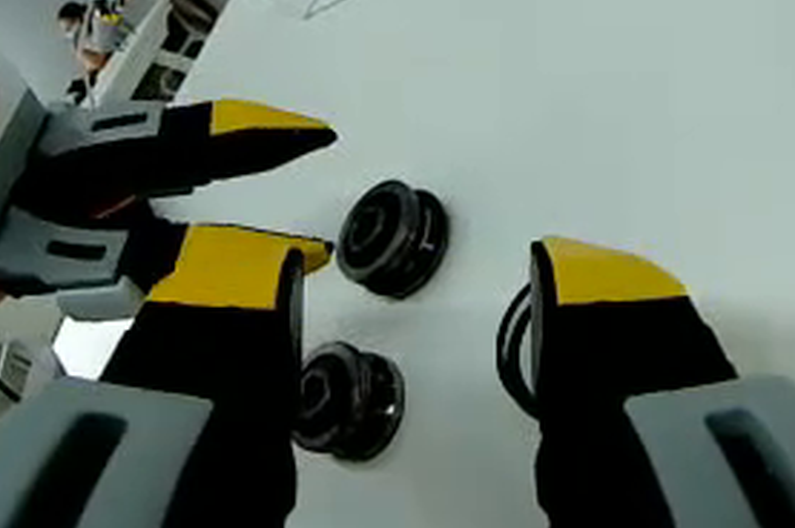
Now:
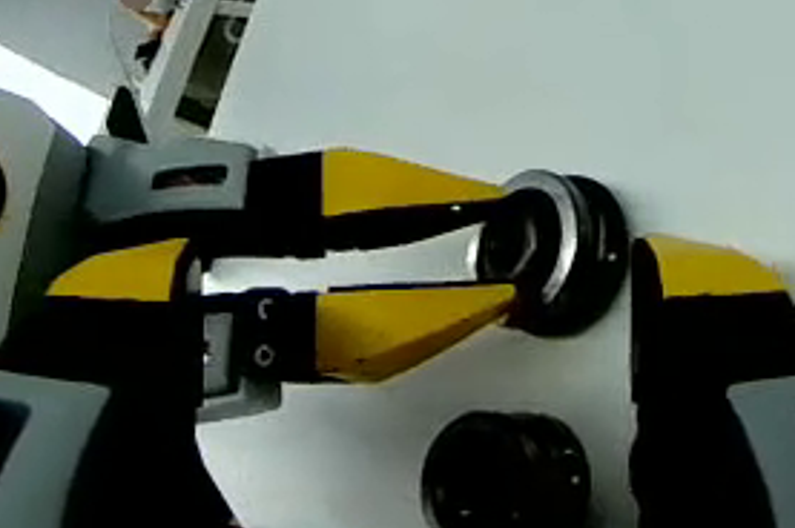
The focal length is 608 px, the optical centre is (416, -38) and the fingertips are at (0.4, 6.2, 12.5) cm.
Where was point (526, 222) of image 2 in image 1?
[379, 212]
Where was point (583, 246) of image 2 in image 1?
[411, 233]
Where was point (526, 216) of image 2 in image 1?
[380, 208]
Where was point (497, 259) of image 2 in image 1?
[356, 235]
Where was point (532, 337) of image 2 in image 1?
[372, 294]
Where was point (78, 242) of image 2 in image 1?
[32, 166]
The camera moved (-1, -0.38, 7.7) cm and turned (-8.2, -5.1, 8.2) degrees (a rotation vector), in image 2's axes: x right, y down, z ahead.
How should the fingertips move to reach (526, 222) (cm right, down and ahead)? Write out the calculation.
Match in image 1: (379, 212)
Lens distortion: large, but it mostly cancels out here
Without the rotation = (379, 212) rotated by (8.2, 5.1, -8.2) degrees = (462, 114)
Disparity in y = 114 - 222 = -108 px
Pixels from centre = 114 - (-38) = 152 px
Depth = (focal length * move down - pixels from centre * move ahead) / disparity = (608 * (-0.38) - 152 * 7.7) / (-108) = (-231.04 - 1170.4) / (-108) = -1401.44 / (-108) = 13.0 cm
Right of the camera: about 2.5 cm
Down from the camera: about 6.0 cm
Offset = (right, down, depth) - fingertips = (2.5, 6.0, 13.0) - (0.4, 6.2, 12.5) = (2.1, -0.2, 0.5) cm
Is that point where the fingertips would close? maybe
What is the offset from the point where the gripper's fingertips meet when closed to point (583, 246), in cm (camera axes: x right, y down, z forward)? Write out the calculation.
Match in image 1: (411, 233)
Lens distortion: large, but it mostly cancels out here
Without the rotation = (411, 233) rotated by (8.2, 5.1, -8.2) degrees = (495, 130)
Disparity in y = 130 - 246 = -116 px
Pixels from centre = 130 - (-38) = 168 px
Depth = (focal length * move down - pixels from centre * move ahead) / disparity = (608 * (-0.38) - 168 * 7.7) / (-116) = (-231.04 - 1293.6) / (-116) = -1524.64 / (-116) = 13.1 cm
Right of the camera: about 4.0 cm
Down from the camera: about 6.8 cm
Offset = (right, down, depth) - fingertips = (4.0, 6.8, 13.1) - (0.4, 6.2, 12.5) = (3.6, 0.6, 0.6) cm
Is that point where the fingertips would close? maybe
